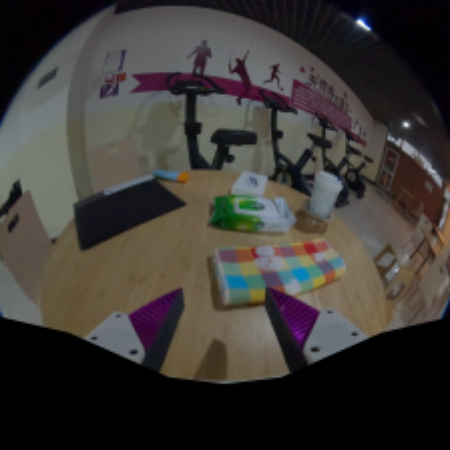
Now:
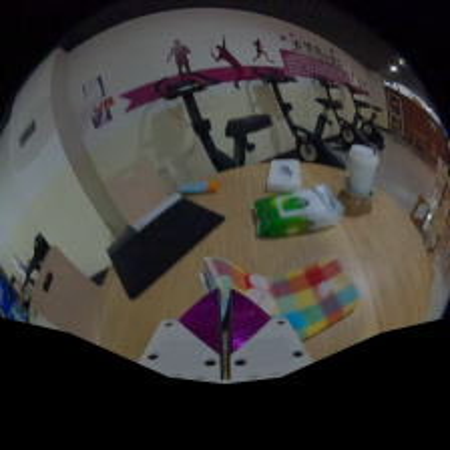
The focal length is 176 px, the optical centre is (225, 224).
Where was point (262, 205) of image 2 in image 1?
[221, 201]
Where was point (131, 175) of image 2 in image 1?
[114, 152]
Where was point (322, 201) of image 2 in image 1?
[276, 210]
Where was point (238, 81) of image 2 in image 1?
[242, 97]
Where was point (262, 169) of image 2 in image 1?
[232, 176]
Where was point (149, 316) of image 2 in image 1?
[93, 267]
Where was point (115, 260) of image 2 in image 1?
[78, 214]
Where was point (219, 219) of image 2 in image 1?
[180, 204]
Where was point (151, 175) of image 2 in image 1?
[132, 158]
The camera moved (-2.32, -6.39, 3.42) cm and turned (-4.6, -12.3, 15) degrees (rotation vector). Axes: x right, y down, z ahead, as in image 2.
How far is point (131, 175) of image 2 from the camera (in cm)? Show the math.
Same point in image 1: (114, 152)
Lens distortion: too large to triangulate
Depth by eye ≈ 107.6 cm
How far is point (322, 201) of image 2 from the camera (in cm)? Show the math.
Same point in image 1: (276, 210)
Lens distortion: too large to triangulate
Depth by eye ≈ 37.3 cm
